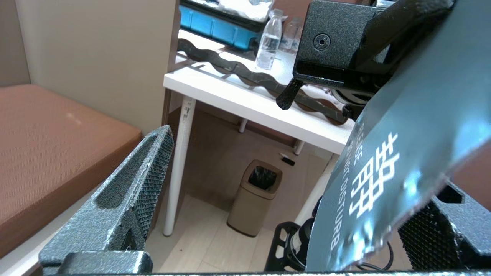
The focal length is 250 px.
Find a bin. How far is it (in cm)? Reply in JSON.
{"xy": [261, 178], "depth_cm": 117.9}
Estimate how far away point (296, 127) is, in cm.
62.8
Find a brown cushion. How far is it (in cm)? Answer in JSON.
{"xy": [65, 144], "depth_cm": 63.1}
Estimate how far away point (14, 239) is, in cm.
47.1
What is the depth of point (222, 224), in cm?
117.2
